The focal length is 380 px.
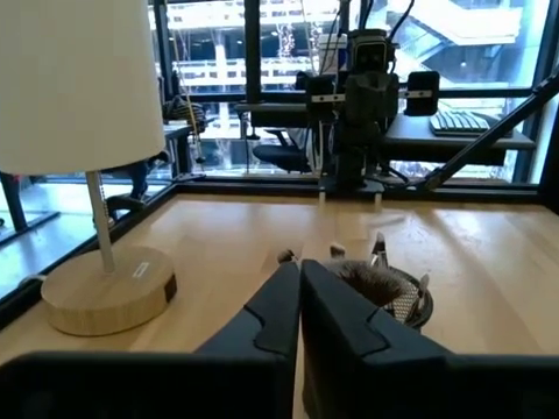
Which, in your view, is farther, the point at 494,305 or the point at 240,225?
the point at 240,225

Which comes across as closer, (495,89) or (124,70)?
(124,70)

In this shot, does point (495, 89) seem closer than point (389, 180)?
No

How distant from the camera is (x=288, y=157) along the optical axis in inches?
107.93

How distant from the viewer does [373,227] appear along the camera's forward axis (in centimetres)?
61.8

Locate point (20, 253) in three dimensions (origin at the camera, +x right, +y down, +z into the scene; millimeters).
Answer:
(-1821, 307, 2562)

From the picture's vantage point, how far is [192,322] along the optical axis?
1.264 ft

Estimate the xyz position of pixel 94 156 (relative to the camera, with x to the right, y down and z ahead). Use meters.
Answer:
(-0.155, -0.044, 0.310)

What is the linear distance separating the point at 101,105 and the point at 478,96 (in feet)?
11.151

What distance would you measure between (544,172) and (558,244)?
193mm

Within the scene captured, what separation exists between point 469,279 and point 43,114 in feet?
1.564

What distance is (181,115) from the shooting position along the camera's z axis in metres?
2.429

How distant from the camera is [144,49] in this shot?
1.078 ft

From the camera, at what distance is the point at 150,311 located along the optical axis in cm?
38.3

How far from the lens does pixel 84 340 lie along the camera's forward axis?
358 millimetres

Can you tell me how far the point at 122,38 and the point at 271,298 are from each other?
0.301 meters

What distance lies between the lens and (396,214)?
675mm
